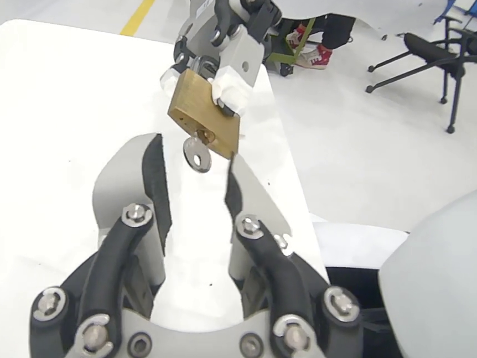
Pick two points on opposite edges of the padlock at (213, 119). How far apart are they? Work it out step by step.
Actual span ≈ 4.3 cm
Endpoints: (176, 89), (238, 140)
Apparent span = √((238 − 176)² + (140 − 89)²) = 80 px
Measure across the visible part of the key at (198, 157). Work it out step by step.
Actual span ≈ 1.8 cm
Endpoints: (189, 138), (206, 172)
Apparent span = √((206 − 189)² + (172 − 138)²) = 38 px
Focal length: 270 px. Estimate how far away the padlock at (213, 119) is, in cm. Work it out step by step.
Distance from the camera = focal length × actual span ÷ apparent span = 270 × 4.3 ÷ 80 = 14.5 cm
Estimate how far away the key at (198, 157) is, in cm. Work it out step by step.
Distance from the camera = focal length × actual span ÷ apparent span = 270 × 1.8 ÷ 38 = 12.8 cm
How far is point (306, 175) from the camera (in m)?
1.29
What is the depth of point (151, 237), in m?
0.08
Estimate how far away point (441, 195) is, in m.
1.40
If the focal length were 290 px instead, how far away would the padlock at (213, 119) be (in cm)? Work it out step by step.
Distance from the camera = focal length × actual span ÷ apparent span = 290 × 4.3 ÷ 80 = 15.6 cm
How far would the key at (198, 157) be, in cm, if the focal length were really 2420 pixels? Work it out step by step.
Distance from the camera = focal length × actual span ÷ apparent span = 2420 × 1.8 ÷ 38 = 114.6 cm
